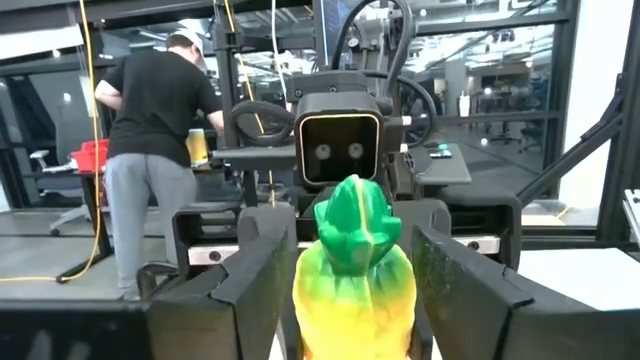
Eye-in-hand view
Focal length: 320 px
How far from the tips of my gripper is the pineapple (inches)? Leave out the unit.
0.8
